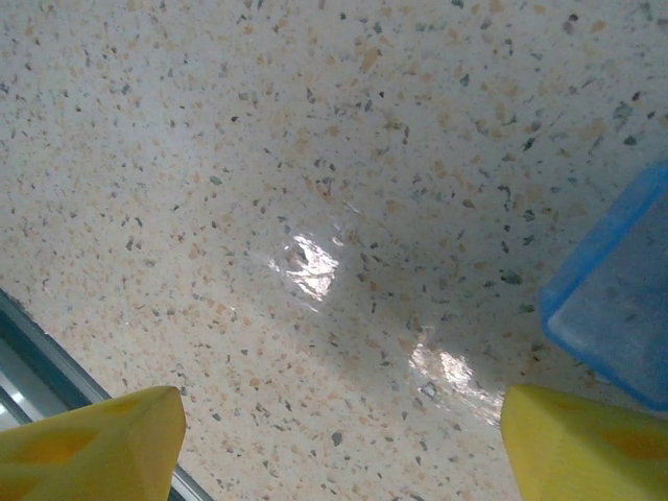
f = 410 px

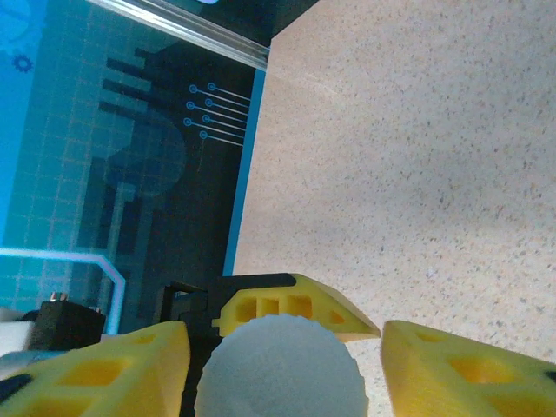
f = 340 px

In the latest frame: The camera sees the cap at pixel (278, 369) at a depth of 9cm.
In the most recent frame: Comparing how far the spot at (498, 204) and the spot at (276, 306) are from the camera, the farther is the spot at (498, 204).
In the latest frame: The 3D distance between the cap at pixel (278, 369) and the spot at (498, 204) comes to 27cm.
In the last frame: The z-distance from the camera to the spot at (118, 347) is 7cm.
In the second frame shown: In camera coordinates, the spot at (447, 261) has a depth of 31cm.
